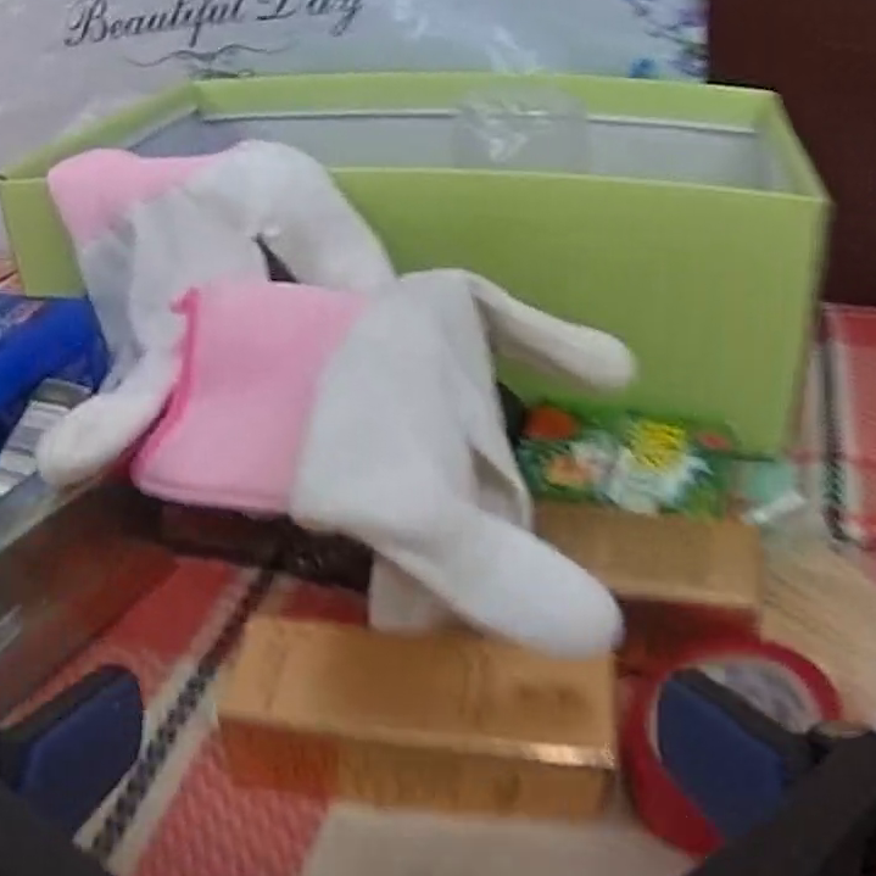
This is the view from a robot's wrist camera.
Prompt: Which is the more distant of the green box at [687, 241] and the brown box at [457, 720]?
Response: the green box

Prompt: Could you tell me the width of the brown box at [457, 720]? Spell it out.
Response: four centimetres

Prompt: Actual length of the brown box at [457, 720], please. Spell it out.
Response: eight centimetres

